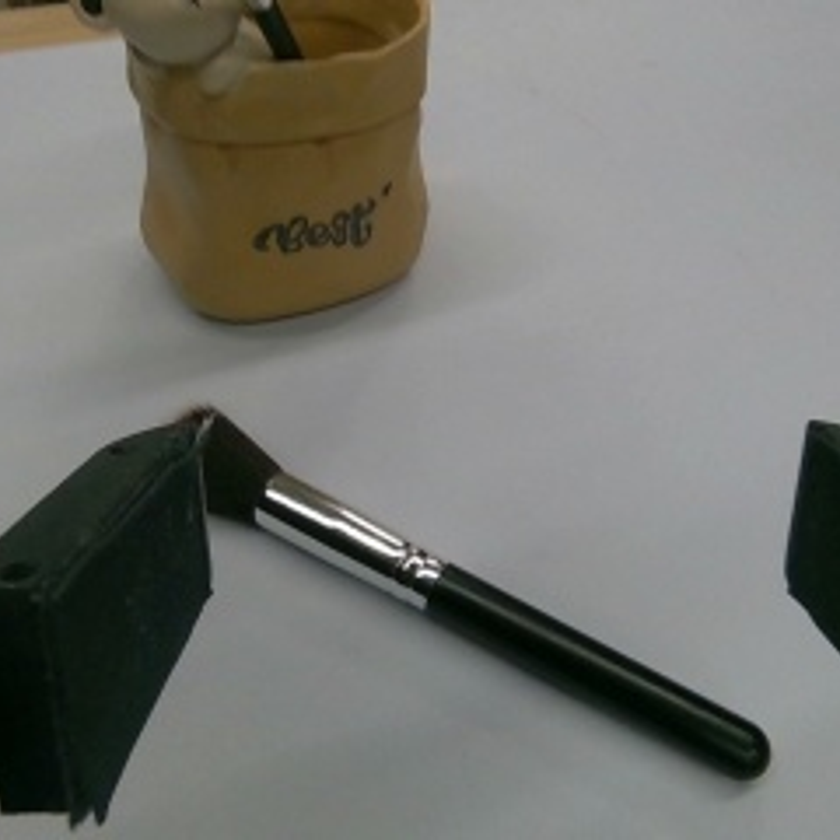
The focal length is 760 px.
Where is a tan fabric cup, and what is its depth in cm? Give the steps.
Position in the image: (281, 201)
Endpoints: (148, 161), (418, 161)
Size in the image = 418 - 148 = 270 px
True size: about 7.0 cm
Depth = focal length * true size / size in the image = 760 * 7.0 / 270 = 19.7 cm
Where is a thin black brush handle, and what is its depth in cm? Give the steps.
Position in the image: (467, 603)
Endpoints: (435, 588), (766, 762)
Size in the image = sqrt((766 - 435)^2 + (762 - 588)^2) = 374 px
True size: about 7.2 cm
Depth = focal length * true size / size in the image = 760 * 7.2 / 374 = 14.6 cm
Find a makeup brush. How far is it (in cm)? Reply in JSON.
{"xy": [257, 495], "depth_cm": 17.5}
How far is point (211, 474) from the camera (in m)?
0.18
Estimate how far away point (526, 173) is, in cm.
27.9
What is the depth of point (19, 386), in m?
0.20
